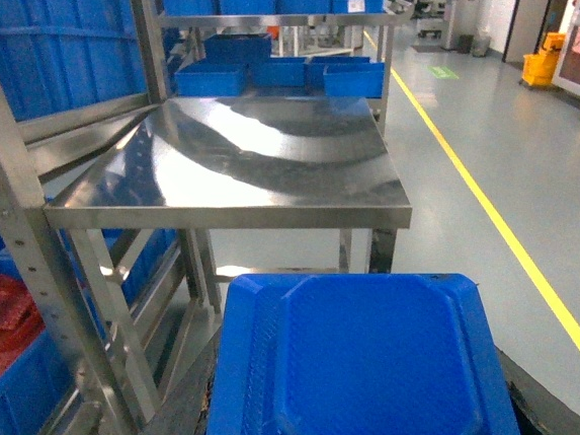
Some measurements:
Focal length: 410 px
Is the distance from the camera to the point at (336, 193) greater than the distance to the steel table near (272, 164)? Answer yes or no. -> No
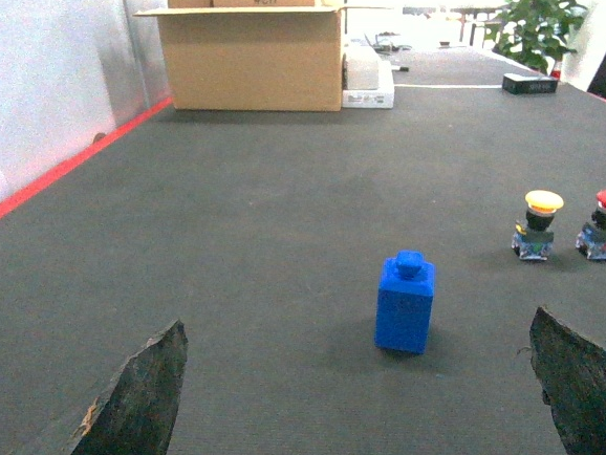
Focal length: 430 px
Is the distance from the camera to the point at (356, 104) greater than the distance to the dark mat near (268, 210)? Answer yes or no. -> Yes
